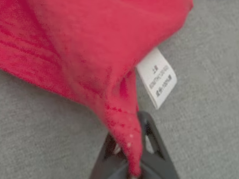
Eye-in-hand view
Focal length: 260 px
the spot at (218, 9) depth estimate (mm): 220
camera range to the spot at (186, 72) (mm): 179
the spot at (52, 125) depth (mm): 141
